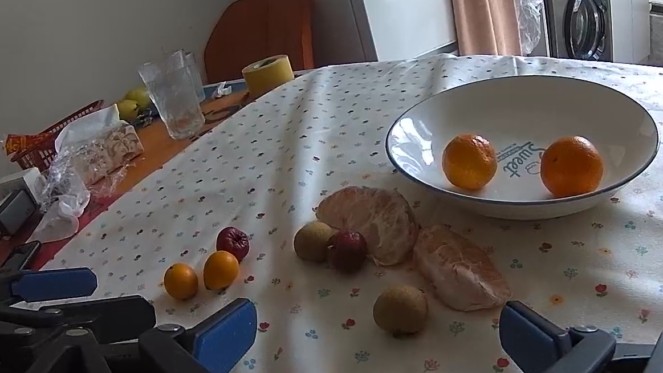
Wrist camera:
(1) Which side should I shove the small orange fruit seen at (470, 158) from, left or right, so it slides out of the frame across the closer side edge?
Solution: Left
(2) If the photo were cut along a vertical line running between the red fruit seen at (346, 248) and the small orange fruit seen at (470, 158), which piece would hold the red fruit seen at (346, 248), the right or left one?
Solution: Left
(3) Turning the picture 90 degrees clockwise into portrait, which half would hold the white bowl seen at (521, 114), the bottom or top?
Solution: Bottom
